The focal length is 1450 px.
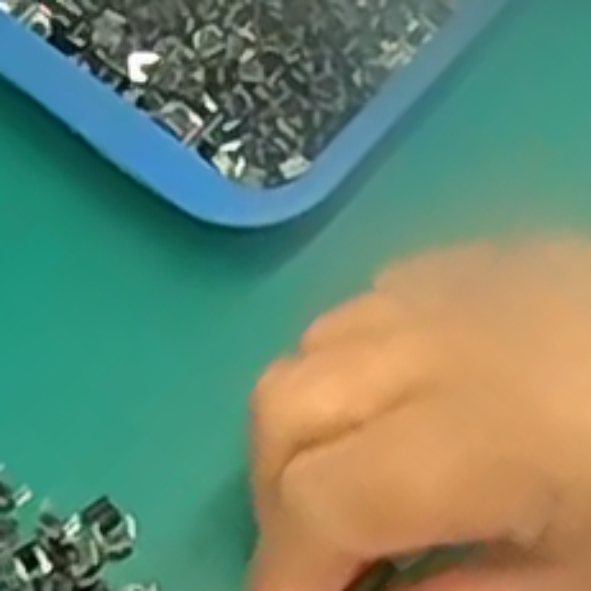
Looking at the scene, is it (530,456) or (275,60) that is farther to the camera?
(275,60)

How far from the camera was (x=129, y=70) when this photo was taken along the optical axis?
0.329 metres

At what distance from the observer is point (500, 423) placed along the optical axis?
237 mm

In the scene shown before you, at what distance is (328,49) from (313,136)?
2.1cm

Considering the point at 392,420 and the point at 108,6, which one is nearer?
the point at 392,420

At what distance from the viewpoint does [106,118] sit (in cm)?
32.4

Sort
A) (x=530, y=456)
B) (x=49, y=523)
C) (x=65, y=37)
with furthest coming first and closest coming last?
1. (x=65, y=37)
2. (x=49, y=523)
3. (x=530, y=456)

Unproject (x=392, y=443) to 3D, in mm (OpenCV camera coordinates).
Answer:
(16, 25, 244)

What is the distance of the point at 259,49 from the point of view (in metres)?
0.332

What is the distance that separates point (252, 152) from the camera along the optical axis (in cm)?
32.9

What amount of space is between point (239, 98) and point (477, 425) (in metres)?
0.121

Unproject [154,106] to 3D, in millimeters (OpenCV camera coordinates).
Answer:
(-32, -43, 328)

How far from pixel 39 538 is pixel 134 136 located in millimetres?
89

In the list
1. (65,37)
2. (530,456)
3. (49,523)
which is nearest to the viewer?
(530,456)

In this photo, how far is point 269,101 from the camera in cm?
33.1

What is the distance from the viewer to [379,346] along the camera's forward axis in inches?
10.22

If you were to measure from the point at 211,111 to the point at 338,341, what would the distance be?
0.282 ft

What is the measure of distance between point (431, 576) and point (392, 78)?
126 millimetres

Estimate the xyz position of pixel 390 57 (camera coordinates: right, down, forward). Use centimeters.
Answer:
(2.2, -5.6, 33.7)

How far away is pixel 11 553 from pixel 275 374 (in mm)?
77

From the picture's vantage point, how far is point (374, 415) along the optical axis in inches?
9.93

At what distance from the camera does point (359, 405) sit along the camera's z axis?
25.4cm

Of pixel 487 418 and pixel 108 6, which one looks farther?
pixel 108 6
